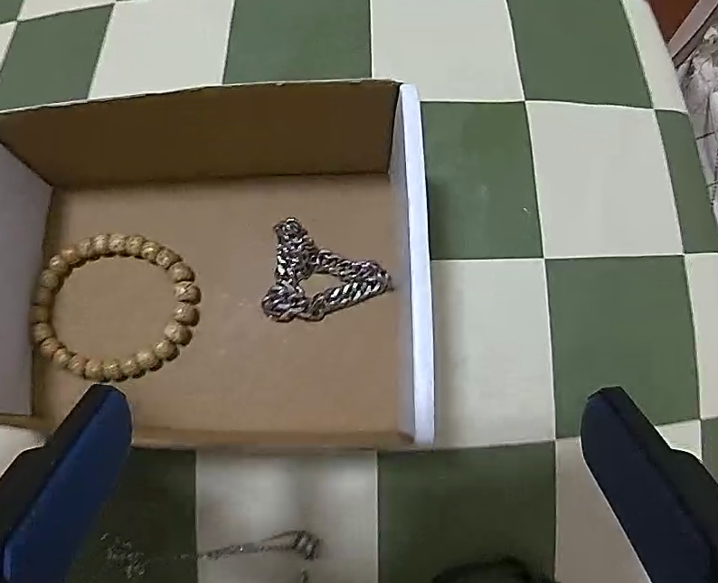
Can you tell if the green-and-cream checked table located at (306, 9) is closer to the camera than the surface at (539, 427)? No.
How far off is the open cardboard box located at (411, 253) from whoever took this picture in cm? 16.8
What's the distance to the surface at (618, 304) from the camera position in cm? 23.5
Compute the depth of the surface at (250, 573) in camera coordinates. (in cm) 21.3
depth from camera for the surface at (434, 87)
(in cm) 25.9
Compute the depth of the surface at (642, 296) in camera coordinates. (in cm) 23.6
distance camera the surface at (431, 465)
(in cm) 22.2
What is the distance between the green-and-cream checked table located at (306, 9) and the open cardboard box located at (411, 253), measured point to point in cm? 17.9
